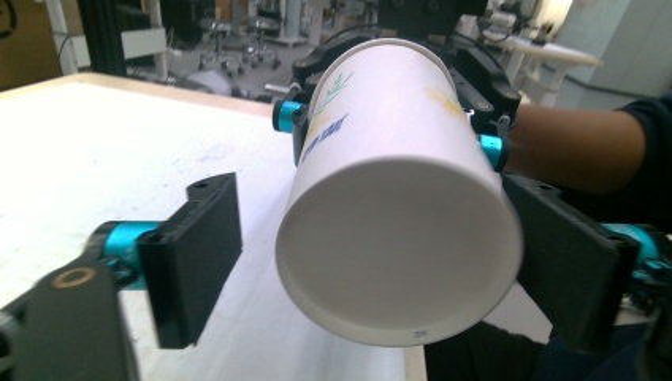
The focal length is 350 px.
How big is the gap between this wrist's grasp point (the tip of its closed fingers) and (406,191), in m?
0.040

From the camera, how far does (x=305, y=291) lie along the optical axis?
0.086 metres

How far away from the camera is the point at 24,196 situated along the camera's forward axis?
281mm

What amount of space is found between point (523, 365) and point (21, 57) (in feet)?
9.105

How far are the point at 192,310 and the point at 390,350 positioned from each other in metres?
0.167

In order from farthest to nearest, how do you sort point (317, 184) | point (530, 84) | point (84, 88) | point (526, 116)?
point (530, 84) → point (84, 88) → point (526, 116) → point (317, 184)

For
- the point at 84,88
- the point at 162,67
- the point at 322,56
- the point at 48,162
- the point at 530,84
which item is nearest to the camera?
the point at 322,56

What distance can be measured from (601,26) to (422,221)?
580.5 centimetres

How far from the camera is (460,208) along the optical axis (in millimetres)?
75

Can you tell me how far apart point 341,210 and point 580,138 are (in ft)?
1.038

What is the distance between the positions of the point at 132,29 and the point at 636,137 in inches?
104.45

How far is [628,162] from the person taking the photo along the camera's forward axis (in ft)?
1.004

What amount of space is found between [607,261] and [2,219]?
355 millimetres

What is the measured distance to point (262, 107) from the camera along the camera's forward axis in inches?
23.06

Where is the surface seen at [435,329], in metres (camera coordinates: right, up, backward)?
(0.025, -0.035, -0.087)

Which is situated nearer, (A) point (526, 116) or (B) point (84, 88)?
(A) point (526, 116)

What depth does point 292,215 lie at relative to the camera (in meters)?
0.078

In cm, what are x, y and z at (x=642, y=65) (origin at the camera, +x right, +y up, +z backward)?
(383.8, 155.5, -427.9)

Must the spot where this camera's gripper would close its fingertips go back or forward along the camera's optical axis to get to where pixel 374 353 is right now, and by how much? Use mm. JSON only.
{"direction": "forward", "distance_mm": 94}

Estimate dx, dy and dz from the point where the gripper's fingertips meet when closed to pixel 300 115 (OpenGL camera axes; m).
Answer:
(-0.026, 0.043, -0.049)

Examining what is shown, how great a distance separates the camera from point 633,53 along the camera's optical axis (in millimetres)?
4260

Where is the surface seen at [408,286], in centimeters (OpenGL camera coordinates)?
(1.8, -2.4, -8.4)

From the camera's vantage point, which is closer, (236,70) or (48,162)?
(48,162)

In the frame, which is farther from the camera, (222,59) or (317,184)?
(222,59)

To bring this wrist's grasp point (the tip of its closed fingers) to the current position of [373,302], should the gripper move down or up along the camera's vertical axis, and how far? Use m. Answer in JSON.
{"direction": "down", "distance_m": 0.021}

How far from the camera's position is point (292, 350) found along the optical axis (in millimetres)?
201

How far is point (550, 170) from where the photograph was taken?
0.315 metres
